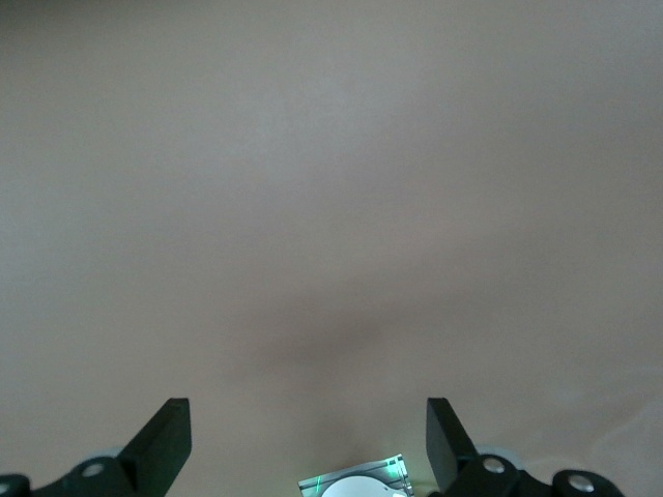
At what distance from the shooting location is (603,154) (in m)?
0.614

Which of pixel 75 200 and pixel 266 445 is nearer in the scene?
pixel 75 200

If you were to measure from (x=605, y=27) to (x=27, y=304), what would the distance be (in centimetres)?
98.8

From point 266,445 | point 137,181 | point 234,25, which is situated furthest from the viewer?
point 266,445

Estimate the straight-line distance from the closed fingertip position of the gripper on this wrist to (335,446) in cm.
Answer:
60.5

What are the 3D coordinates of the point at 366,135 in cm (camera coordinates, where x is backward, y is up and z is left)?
(-60.5, 17.8, -4.8)

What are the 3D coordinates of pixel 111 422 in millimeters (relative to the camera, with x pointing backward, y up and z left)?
(-687, -293, 385)

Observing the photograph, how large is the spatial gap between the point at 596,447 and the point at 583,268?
33.2 centimetres

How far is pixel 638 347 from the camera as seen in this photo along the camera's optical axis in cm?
67.4

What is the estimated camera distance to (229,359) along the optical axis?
2.193 ft

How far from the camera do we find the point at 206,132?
60.2 centimetres

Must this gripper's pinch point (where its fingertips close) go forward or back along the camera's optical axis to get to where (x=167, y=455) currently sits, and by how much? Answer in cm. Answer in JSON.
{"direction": "back", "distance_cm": 3.5}

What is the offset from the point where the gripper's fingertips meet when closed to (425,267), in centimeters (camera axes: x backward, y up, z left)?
(-48.0, 3.9, -15.5)

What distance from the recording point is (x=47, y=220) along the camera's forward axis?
0.622 metres

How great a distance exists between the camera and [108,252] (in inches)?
24.92

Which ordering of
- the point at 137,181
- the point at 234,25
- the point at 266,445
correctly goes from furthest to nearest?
the point at 266,445 > the point at 137,181 > the point at 234,25

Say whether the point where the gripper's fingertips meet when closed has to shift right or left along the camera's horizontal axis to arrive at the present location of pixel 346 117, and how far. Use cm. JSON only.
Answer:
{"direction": "right", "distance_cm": 2.8}

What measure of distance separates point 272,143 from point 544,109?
1.355ft

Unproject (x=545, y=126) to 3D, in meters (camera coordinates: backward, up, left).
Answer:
(-0.606, 0.192, -0.320)

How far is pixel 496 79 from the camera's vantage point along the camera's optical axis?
59.3cm

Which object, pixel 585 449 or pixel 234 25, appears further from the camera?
pixel 585 449

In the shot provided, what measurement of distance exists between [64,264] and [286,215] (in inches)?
14.33

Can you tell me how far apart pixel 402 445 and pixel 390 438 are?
0.027 meters

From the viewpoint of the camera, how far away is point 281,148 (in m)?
0.608

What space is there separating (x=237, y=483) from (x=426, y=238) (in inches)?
21.41

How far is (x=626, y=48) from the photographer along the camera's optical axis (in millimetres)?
587

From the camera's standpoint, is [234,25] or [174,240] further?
[174,240]
